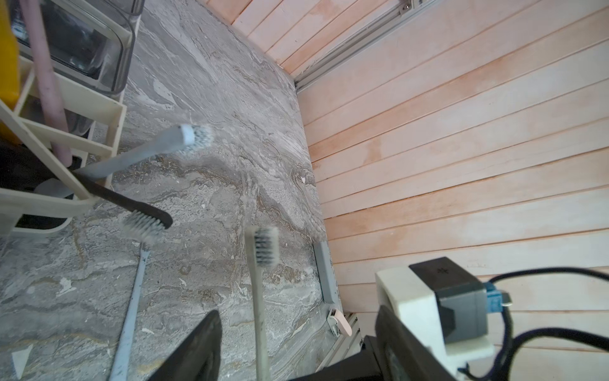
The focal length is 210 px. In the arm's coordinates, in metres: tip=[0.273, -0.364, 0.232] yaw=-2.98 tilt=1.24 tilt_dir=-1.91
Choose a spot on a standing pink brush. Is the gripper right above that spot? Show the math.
Standing pink brush: at (46, 82)
Spot straight below the gripper: (116, 320)
Offset right in the image ~ -0.110 m
Offset up in the image ~ 0.111 m
Image right, in the arm's axes = (cos(yaw), sin(yaw)) = (cos(-2.98), sin(-2.98)) = (-0.987, -0.161)
Image up, in the arm's axes = (-sin(yaw), cos(yaw)) = (0.161, -0.987)
Move = offset right * image right + offset up * image up = -0.110 * (-0.987, -0.161) + 0.111 * (0.161, -0.987) = (0.126, -0.092) m
New position = tip + move = (0.273, -0.364) + (0.126, -0.092) = (0.399, -0.456) m
Distance to move = sqrt(0.126**2 + (-0.092)**2) = 0.156 m
Lined up (within 0.02 m)? 0.156 >= 0.02, so no
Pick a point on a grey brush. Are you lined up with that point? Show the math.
Grey brush: at (138, 156)
Spot straight below the gripper: (116, 320)
Offset right in the image ~ -0.065 m, ignoring height (the point only appears right of the landing spot because of the viewpoint)
Offset up in the image ~ 0.068 m
Image right, in the arm's axes = (cos(yaw), sin(yaw)) = (cos(-2.98), sin(-2.98)) = (-0.987, -0.161)
Image up, in the arm's axes = (-sin(yaw), cos(yaw)) = (0.161, -0.987)
Move = offset right * image right + offset up * image up = -0.065 * (-0.987, -0.161) + 0.068 * (0.161, -0.987) = (0.075, -0.057) m
New position = tip + move = (0.273, -0.364) + (0.075, -0.057) = (0.348, -0.421) m
Distance to move = sqrt(0.075**2 + (-0.057)**2) = 0.094 m
Lined up (within 0.02 m)? 0.094 >= 0.02, so no
